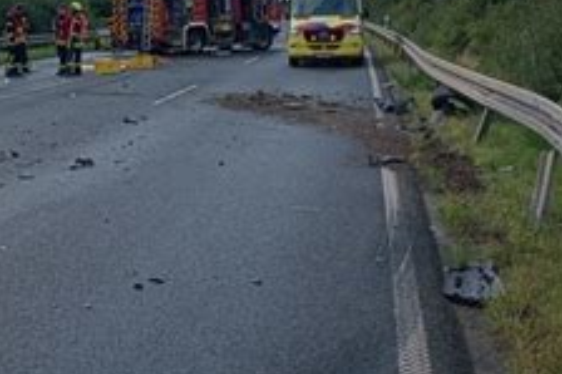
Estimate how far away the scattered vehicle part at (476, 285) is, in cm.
649.6
